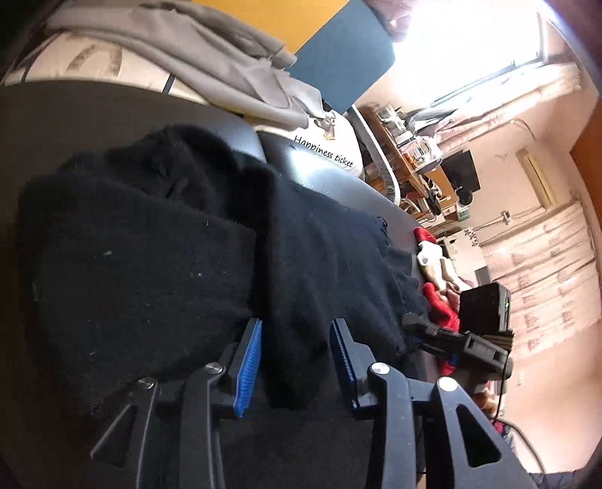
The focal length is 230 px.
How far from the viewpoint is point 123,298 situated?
0.071 metres

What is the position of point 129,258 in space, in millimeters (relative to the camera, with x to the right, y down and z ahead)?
(-67, -1, 76)

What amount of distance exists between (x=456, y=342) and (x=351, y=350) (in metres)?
0.162

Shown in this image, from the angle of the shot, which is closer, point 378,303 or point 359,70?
point 378,303

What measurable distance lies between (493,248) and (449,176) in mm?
1236

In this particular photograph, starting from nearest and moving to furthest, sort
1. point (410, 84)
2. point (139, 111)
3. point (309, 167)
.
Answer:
point (139, 111) < point (309, 167) < point (410, 84)

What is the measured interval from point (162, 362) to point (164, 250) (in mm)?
48

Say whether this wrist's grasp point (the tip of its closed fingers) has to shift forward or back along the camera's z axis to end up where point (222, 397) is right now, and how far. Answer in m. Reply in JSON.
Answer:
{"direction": "back", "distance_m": 0.067}

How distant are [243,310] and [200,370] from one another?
48mm

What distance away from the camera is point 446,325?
1.441ft

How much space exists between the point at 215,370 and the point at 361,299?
151 mm

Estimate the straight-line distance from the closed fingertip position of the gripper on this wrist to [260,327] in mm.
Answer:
27

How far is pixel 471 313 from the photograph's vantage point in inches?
9.22

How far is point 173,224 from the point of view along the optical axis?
0.096 metres

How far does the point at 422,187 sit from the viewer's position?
1256 millimetres

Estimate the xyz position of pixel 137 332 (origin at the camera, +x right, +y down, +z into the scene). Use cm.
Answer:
(-6.3, 2.8, 7.2)

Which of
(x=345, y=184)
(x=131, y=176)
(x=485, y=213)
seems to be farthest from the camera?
(x=485, y=213)

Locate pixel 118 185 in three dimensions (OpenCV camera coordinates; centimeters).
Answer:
(-7.9, -3.4, 7.7)

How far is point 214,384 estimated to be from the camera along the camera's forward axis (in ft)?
0.221

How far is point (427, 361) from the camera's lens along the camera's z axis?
1.206 ft

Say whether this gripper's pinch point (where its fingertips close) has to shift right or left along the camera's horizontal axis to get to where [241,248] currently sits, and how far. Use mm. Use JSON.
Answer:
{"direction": "left", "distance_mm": 30}

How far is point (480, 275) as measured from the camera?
7.473 ft

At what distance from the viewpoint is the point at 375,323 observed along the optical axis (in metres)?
0.191

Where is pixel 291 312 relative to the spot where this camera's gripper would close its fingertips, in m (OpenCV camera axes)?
(-0.002, -0.005, 0.001)

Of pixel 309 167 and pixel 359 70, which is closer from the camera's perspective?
pixel 309 167

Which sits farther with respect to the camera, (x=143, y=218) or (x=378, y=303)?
(x=378, y=303)

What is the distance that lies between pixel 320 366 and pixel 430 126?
1780 millimetres
